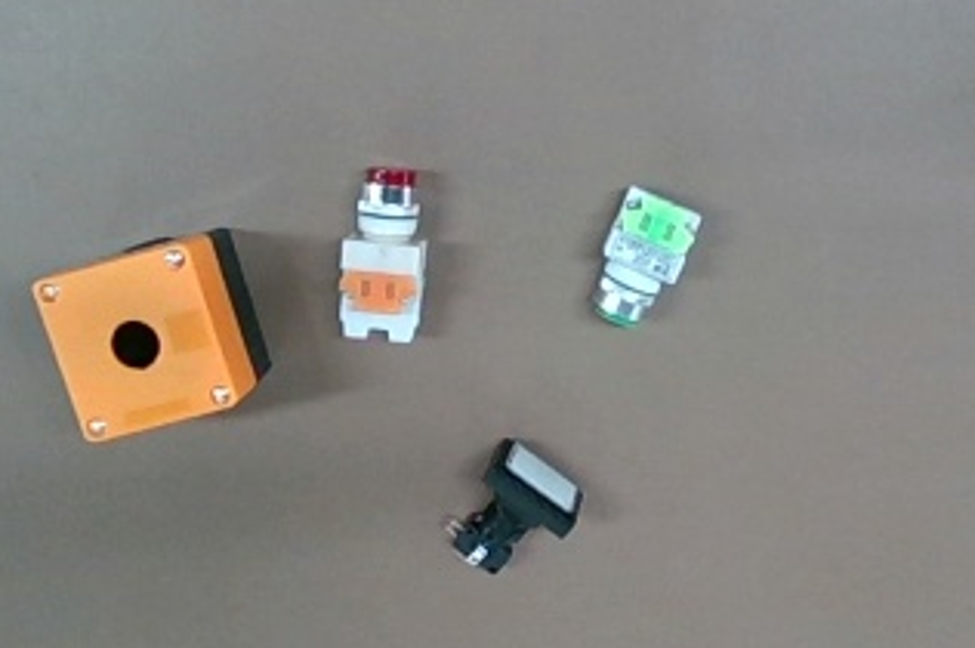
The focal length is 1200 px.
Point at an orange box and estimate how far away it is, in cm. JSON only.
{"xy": [152, 331], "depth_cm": 53.7}
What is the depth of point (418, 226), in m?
0.588
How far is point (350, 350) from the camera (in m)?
0.598
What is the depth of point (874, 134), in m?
0.592
